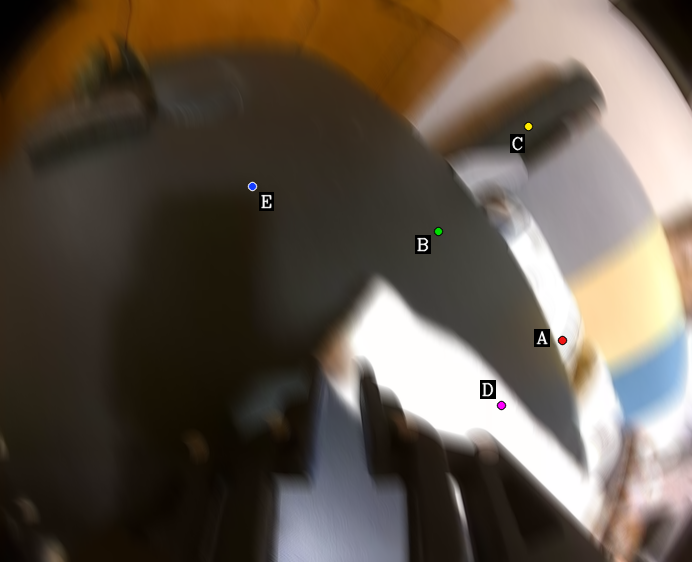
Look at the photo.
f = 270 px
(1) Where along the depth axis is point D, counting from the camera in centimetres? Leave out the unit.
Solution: 20.1
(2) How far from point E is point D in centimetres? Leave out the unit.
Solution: 28.8
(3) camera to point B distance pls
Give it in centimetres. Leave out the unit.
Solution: 24.6
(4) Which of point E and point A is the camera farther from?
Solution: point A
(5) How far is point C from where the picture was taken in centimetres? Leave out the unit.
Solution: 54.0
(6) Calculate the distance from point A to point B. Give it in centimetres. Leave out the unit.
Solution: 50.9
